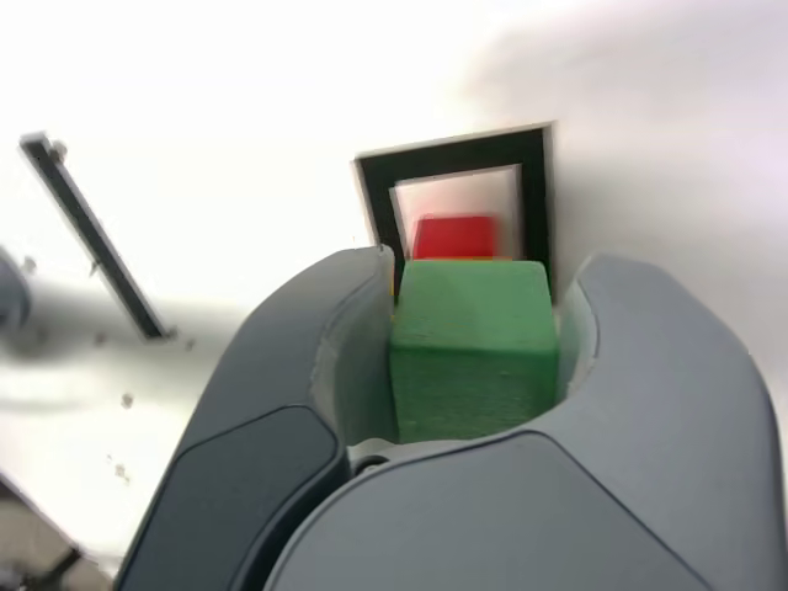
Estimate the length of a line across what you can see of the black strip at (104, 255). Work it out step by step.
Real size ≈ 14.7 cm
Edges: (29, 135), (156, 338)
Size in pixels = √((156 - 29)² + (338 - 135)²) = 239 px
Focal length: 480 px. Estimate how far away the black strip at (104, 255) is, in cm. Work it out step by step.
Depth = focal length · real size / size in pixels = 480 · 14.7 / 239 = 29.5 cm
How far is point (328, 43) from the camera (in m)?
0.217
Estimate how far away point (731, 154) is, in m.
0.218
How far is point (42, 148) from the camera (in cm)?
27.1
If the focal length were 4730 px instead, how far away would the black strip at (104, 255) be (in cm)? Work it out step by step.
Depth = focal length · real size / size in pixels = 4730 · 14.7 / 239 = 290.9 cm
